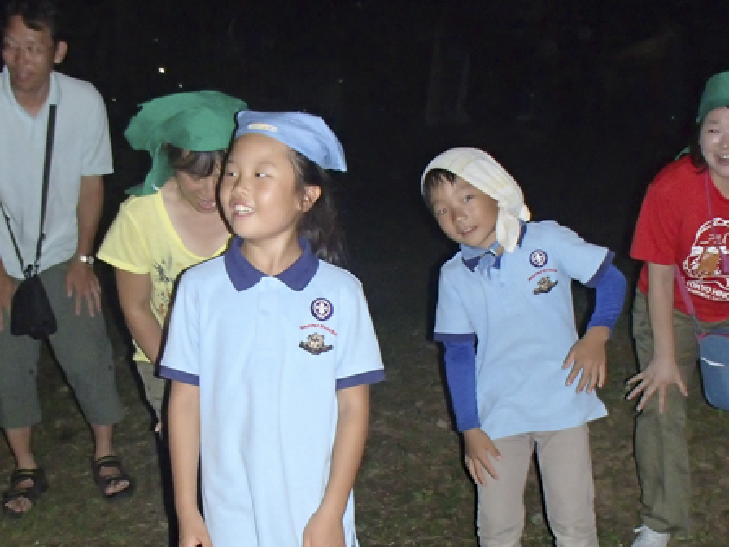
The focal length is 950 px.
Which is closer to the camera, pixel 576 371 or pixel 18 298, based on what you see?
pixel 576 371

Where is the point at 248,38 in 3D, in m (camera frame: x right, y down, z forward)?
(-3.07, -6.21, 25.06)

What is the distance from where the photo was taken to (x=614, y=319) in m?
2.95

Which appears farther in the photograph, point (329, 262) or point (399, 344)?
point (399, 344)

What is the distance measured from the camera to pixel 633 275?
319 inches

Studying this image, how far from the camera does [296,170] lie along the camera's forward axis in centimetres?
227

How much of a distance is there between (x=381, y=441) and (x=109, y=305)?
3326 mm

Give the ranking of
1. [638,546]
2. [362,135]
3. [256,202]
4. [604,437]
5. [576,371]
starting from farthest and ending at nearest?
[362,135], [604,437], [638,546], [576,371], [256,202]

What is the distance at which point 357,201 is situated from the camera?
13470 millimetres

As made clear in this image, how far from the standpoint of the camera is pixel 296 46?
996 inches

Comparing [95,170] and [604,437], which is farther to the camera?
[604,437]

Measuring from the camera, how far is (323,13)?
25372 millimetres

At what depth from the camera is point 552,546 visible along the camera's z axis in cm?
399

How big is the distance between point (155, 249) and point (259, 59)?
23.0 metres

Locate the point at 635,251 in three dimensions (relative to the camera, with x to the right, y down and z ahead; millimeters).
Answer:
(973, -79, 3389)

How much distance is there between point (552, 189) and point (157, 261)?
1187 centimetres

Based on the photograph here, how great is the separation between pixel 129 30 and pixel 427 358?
66.9 ft

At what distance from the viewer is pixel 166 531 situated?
419 cm

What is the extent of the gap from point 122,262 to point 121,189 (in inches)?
454

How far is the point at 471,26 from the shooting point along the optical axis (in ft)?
87.5

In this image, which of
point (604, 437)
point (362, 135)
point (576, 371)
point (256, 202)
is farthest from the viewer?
point (362, 135)

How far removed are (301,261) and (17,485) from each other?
2.73 m

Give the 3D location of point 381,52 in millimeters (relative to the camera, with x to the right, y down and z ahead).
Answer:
(474, -6105, 26256)
